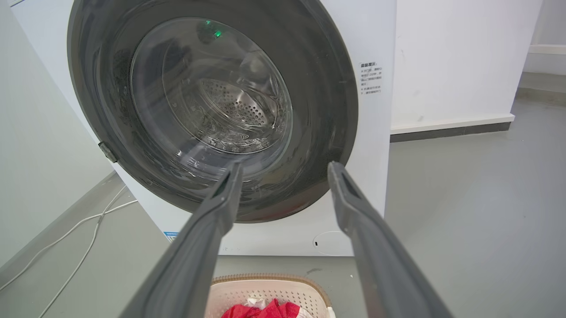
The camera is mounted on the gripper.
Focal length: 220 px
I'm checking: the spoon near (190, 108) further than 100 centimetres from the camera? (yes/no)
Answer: No spoon in view
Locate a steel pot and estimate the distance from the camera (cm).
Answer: Not found
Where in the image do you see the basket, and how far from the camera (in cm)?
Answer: (247, 289), 49.4 centimetres
